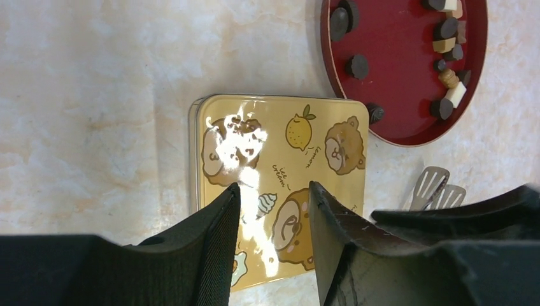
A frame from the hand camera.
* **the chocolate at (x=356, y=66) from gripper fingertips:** 24 centimeters.
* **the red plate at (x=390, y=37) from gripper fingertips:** 32 centimeters.
